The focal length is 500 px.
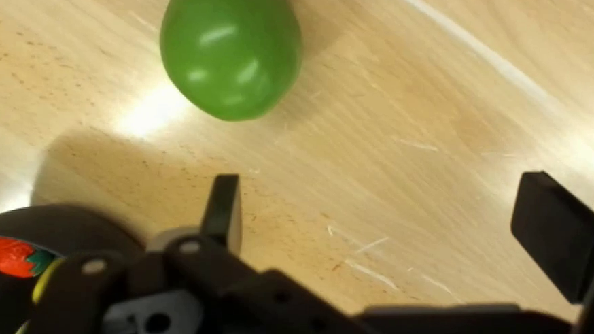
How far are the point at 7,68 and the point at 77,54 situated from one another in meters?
0.058

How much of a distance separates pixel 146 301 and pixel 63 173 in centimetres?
29.1

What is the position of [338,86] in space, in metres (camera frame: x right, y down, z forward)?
(0.022, -0.043, 0.268)

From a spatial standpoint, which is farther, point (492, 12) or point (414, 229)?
point (414, 229)

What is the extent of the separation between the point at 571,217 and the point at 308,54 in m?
0.168

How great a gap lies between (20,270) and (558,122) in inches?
14.44

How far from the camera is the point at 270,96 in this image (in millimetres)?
226

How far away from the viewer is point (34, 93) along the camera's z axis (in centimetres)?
32.9

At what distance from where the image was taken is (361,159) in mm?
286

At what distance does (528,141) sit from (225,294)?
211 millimetres

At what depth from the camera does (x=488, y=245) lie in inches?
11.38

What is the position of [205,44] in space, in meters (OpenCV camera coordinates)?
(-0.038, -0.051, 0.210)

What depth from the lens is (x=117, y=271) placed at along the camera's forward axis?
10.3cm

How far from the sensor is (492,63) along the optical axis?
0.241 m

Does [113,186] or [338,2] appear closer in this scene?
[338,2]

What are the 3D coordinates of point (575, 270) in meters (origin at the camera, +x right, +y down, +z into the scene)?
(0.071, 0.026, 0.126)

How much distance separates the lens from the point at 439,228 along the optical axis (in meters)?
0.292

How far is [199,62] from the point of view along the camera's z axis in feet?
0.698

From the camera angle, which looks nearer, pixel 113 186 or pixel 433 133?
pixel 433 133

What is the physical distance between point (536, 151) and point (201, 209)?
0.680 feet

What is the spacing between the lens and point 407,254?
0.307 metres
